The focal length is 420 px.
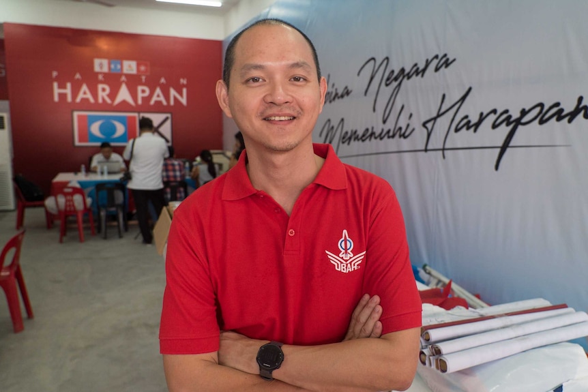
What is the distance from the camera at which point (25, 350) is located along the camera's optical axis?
301cm

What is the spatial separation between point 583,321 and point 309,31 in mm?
4343

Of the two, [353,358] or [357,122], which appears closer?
[353,358]

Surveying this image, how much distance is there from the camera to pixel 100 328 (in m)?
3.38

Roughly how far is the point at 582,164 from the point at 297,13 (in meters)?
4.27

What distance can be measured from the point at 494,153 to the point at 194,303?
1867 mm

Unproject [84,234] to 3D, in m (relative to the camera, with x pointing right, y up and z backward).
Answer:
(-3.21, -0.60, -6.48)

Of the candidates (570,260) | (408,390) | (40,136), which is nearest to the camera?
(408,390)

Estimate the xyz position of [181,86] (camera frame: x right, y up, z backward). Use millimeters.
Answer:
(-2361, 2283, -8828)

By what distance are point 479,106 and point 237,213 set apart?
1.77 metres

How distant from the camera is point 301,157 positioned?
1263mm

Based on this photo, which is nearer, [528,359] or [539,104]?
[528,359]

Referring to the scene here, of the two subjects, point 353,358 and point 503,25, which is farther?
point 503,25

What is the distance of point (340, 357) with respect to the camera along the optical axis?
43.4 inches

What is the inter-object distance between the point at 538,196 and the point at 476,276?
65cm

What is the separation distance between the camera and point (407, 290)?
115cm

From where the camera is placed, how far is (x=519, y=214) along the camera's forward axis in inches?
85.3

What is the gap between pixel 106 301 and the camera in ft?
12.9

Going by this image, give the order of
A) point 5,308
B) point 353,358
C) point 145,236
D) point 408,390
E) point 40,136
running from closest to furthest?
1. point 353,358
2. point 408,390
3. point 5,308
4. point 145,236
5. point 40,136

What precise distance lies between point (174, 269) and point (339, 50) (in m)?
3.57

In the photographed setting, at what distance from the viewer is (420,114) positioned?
116 inches

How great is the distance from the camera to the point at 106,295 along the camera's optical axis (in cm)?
407

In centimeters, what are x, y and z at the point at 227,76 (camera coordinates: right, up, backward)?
(-20, 36, -128)
